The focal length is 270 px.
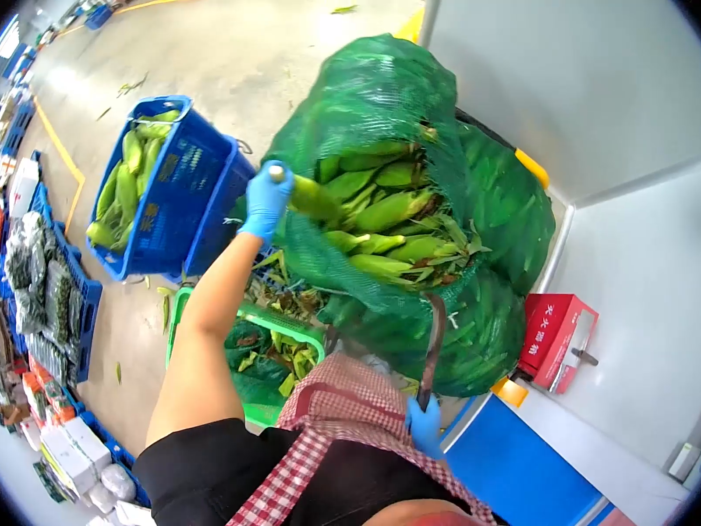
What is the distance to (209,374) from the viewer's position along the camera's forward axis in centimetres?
23.5

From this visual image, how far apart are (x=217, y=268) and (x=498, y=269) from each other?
0.937 metres

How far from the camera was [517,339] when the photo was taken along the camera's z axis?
0.888 meters

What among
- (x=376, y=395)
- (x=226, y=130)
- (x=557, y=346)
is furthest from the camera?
(x=226, y=130)

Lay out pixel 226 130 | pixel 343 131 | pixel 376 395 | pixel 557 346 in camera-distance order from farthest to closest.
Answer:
pixel 226 130 → pixel 557 346 → pixel 376 395 → pixel 343 131

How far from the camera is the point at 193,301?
1.031ft

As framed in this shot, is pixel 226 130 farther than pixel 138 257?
Yes

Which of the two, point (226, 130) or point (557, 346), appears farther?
point (226, 130)

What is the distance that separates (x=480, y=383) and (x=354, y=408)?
1.910 feet

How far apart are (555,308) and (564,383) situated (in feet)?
1.010

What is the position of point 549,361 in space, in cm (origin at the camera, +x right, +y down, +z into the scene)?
(72.0, 35.9, 73.3)

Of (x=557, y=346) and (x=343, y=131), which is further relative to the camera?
(x=557, y=346)

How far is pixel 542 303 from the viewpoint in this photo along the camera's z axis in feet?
3.020

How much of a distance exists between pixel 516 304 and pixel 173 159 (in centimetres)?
136.5

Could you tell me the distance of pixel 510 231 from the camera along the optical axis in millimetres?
893

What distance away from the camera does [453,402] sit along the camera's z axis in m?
1.279

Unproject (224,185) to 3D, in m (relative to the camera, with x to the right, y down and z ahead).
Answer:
(-0.528, -0.323, 1.014)

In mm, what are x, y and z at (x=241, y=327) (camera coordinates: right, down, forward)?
(-453, 268, 1040)

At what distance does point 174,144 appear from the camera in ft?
2.238

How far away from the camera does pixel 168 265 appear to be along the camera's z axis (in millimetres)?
906

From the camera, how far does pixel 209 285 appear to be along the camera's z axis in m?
0.333

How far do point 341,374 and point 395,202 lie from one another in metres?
0.502

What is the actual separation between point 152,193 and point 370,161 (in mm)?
704
